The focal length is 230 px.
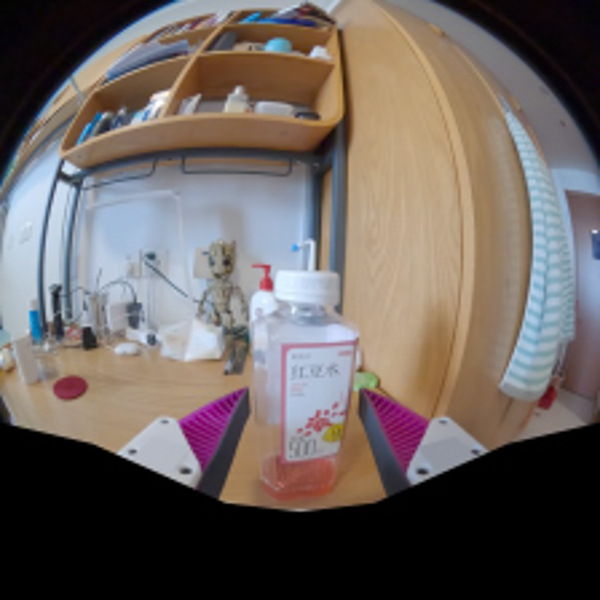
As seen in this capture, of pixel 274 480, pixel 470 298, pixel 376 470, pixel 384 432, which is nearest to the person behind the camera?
pixel 384 432

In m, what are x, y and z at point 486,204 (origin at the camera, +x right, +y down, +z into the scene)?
(0.219, -0.112, 0.191)

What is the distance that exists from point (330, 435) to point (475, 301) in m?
0.21

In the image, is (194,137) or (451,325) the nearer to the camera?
(451,325)

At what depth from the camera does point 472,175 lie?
185mm

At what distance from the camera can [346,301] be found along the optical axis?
50.7cm

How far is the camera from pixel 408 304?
0.31 m

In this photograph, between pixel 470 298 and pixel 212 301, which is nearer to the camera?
pixel 470 298

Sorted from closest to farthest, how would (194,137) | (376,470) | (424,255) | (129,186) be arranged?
1. (376,470)
2. (424,255)
3. (194,137)
4. (129,186)

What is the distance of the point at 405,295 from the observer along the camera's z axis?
0.32m

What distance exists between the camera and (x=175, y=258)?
60.0 centimetres

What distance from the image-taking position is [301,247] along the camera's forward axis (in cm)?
52.9

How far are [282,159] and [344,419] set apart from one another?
59.7 centimetres

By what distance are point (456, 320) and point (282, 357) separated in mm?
214

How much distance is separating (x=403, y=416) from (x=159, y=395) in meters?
0.34

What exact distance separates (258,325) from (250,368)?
314 mm

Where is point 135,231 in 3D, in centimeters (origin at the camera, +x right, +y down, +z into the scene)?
(-49.8, -20.3, 55.2)

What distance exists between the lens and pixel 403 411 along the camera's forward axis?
112 mm

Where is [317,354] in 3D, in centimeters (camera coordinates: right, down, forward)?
(0.9, 3.2, 13.1)

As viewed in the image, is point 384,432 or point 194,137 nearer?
point 384,432

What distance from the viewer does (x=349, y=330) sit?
14.0 cm

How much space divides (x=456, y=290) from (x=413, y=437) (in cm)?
20.4

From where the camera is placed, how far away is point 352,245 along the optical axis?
47.7 centimetres
